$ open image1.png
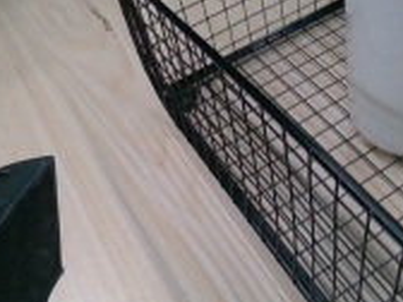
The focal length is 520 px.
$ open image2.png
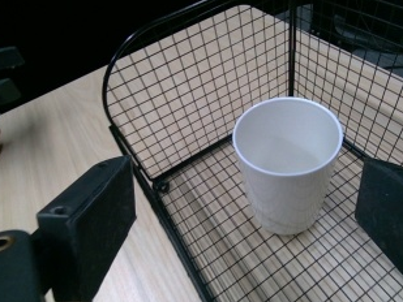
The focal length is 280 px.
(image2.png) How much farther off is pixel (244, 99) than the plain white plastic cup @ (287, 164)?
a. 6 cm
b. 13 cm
b.
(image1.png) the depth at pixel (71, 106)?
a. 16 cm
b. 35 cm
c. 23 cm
b.
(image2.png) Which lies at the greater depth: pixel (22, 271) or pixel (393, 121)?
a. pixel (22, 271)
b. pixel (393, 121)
b.
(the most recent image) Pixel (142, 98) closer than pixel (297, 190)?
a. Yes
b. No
b.
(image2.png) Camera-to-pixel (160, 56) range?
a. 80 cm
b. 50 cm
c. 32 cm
b.
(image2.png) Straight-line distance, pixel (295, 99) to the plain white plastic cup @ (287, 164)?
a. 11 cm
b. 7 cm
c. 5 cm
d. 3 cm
b.
